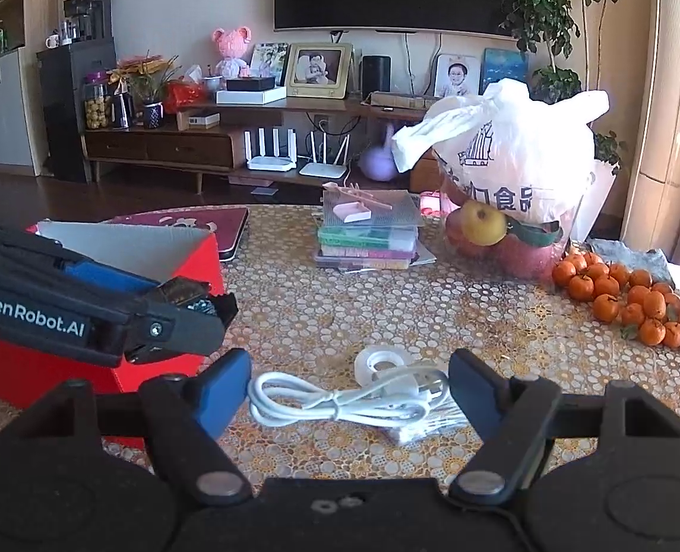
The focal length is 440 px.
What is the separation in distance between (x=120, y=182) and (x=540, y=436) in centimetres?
277.2

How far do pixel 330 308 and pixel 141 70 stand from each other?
89.49 inches

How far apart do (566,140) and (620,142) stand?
4.302ft

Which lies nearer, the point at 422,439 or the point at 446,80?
the point at 422,439

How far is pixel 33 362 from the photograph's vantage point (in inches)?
11.49

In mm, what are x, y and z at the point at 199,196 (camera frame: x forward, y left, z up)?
(2178, 723, 405)

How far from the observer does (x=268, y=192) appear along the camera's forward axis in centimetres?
218.3

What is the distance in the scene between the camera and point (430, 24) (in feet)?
5.395

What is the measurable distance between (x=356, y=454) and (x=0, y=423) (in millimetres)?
354

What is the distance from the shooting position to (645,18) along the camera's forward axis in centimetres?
118.0

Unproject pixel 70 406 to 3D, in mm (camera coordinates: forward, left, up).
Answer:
(76, 55, -27)

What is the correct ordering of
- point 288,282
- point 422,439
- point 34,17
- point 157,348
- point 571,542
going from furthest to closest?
point 34,17 > point 288,282 > point 422,439 > point 157,348 > point 571,542

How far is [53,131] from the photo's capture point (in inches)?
93.16

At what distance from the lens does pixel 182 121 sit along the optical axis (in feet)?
6.540

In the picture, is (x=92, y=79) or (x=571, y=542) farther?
(x=92, y=79)

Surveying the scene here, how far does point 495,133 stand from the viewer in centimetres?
47.7

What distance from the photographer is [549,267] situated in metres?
0.558

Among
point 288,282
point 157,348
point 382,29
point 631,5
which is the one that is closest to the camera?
point 157,348

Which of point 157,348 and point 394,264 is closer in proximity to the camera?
point 157,348

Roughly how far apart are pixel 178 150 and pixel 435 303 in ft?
6.313

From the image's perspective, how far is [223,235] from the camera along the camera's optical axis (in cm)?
64.2

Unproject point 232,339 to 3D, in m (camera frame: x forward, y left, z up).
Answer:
(0.469, 0.117, -0.069)

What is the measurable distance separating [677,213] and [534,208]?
4.153ft
